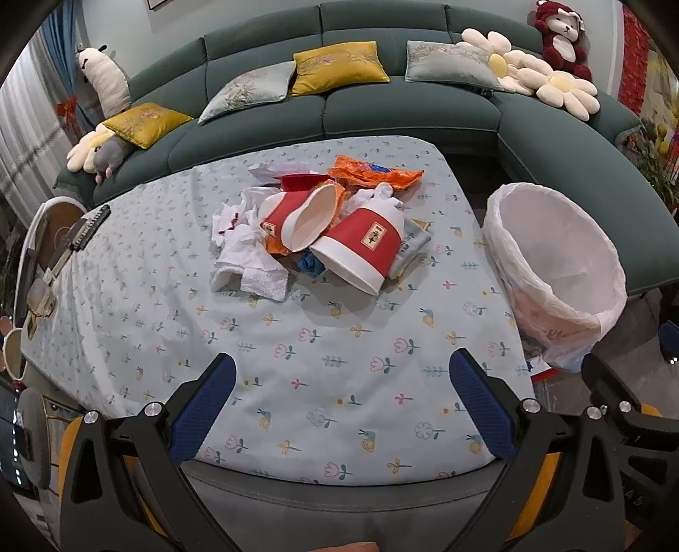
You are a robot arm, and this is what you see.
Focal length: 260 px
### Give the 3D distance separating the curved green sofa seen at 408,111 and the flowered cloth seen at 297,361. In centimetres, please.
91.3 cm

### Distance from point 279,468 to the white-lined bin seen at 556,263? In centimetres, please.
54.0 cm

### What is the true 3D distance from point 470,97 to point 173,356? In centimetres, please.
119.8 cm

